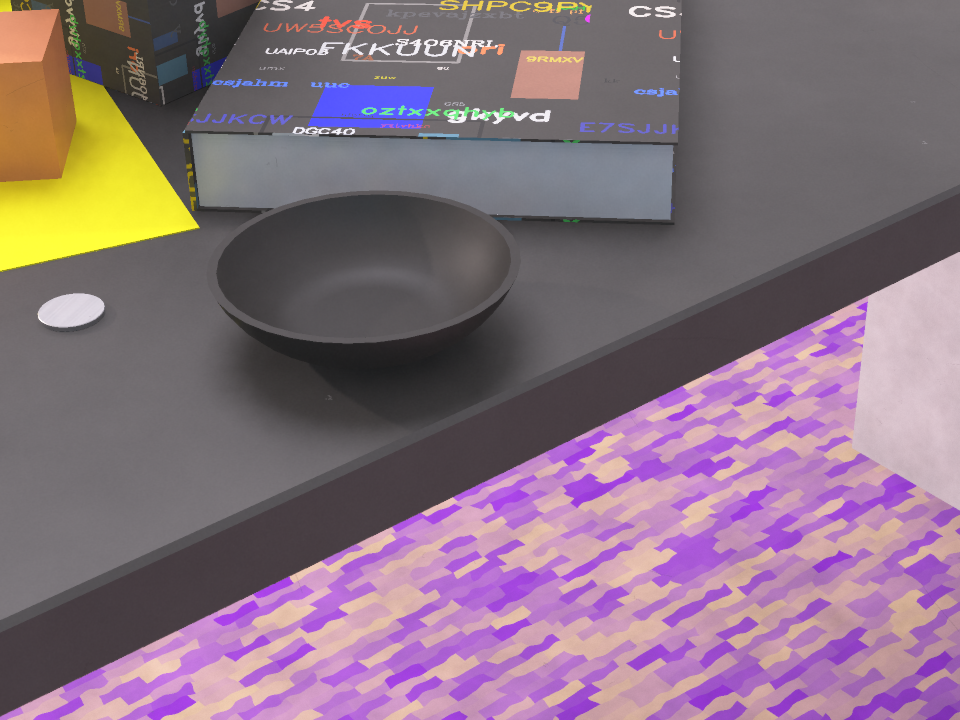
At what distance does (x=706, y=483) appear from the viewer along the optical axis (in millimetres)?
1647

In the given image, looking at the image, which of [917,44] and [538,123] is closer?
[538,123]

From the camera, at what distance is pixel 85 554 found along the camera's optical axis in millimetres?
459

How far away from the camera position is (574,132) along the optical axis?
0.599 m

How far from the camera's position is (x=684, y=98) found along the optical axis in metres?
0.698

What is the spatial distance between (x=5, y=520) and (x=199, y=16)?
29.1 cm

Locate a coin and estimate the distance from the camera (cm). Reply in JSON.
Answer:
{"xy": [71, 312], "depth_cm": 56.2}

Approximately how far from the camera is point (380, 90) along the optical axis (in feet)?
2.077

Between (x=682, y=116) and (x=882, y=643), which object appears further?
(x=882, y=643)

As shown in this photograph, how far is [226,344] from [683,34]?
29.9 cm

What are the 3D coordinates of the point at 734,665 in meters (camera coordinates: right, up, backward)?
(0.208, -0.250, -1.434)

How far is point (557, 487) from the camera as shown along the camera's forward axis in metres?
1.647

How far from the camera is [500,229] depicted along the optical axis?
556mm

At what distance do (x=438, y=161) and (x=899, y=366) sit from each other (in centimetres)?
107.3

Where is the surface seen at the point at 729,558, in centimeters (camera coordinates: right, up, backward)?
(22.1, -17.6, -155.2)

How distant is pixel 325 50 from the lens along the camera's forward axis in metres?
0.666

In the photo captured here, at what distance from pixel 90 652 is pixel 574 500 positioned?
46.75 inches
